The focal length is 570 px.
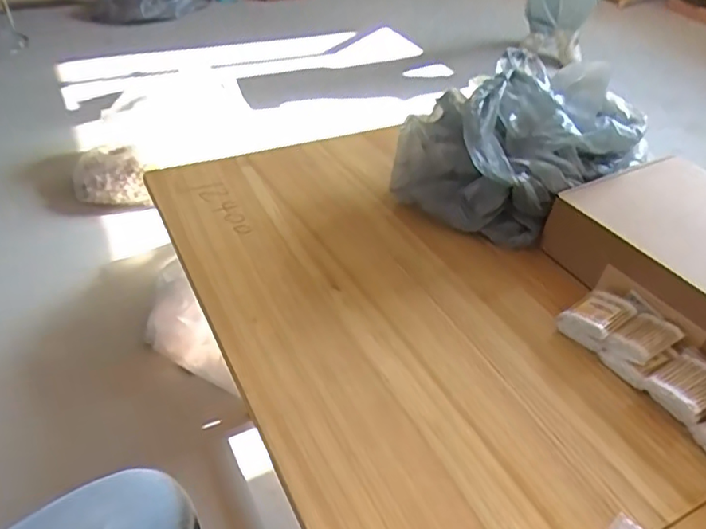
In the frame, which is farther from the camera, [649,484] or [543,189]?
[543,189]

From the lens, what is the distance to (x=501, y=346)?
2.165 ft

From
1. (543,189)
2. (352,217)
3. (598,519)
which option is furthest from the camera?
(352,217)

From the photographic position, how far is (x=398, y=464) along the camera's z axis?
532 mm

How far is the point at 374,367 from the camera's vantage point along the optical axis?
1.985 ft

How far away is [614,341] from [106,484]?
21.13 inches

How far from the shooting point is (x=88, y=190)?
1607 mm

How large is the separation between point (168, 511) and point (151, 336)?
0.779m

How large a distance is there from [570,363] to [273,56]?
1.841 m

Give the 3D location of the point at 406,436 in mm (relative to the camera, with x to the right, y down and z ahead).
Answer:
(52, 168, 554)

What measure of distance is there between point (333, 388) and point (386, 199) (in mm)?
366

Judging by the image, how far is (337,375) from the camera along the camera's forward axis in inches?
23.25

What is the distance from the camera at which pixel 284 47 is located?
7.224ft

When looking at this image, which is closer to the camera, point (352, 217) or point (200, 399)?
point (352, 217)

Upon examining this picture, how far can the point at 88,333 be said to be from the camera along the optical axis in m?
1.316

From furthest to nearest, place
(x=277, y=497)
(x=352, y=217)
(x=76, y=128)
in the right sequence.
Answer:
(x=76, y=128), (x=277, y=497), (x=352, y=217)

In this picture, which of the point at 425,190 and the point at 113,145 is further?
the point at 113,145

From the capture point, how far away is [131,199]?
1602 mm

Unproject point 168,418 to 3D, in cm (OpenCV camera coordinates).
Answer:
(-36.7, 30.7, 113.4)

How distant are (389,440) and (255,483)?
22.78 inches

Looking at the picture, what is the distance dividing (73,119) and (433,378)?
1545 mm

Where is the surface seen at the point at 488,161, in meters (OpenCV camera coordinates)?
(0.180, -0.137, 0.758)

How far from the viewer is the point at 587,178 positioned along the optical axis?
789mm
